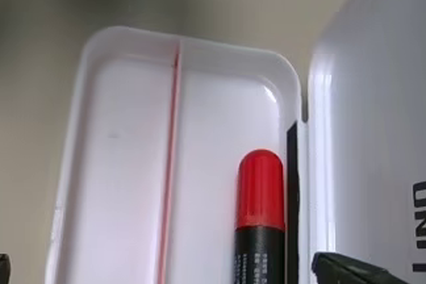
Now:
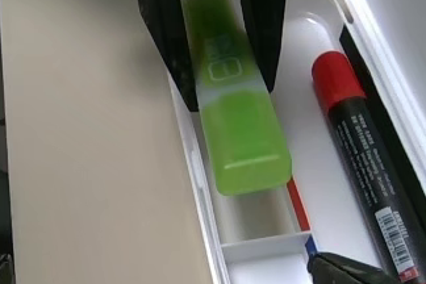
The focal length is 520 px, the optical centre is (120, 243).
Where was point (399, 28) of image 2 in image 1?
[349, 162]
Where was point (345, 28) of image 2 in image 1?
[295, 124]
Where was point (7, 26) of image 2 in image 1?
out of view
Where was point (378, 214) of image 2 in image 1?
out of view
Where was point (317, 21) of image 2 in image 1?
[274, 96]
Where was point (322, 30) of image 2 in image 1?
[275, 111]
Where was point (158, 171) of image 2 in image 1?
[14, 241]
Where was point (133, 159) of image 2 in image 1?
out of view
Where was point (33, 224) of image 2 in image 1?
out of view
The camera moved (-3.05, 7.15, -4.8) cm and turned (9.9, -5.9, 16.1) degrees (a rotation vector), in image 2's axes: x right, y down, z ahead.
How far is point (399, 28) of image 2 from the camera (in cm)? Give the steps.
In image 1: (349, 162)
Lens distortion: too large to triangulate
Estimated depth ≈ 22.0 cm
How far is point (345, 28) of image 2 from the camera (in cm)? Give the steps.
In image 1: (295, 124)
Lens distortion: small
Corrected for the turn = (295, 124) rotated by (-9.9, 5.9, -16.1) degrees = (321, 161)
Disparity in y = 161 − 28 = 133 px
Pixels from centre = 161 − 243 = -82 px
Depth = (focal length × move down − pixels from centre × move ahead) ÷ disparity = (520 × 7.15 − (-82) × (-4.8)) ÷ 133 = (3718 − 393.6) ÷ 133 = 3324.4 ÷ 133 = 25.0 cm
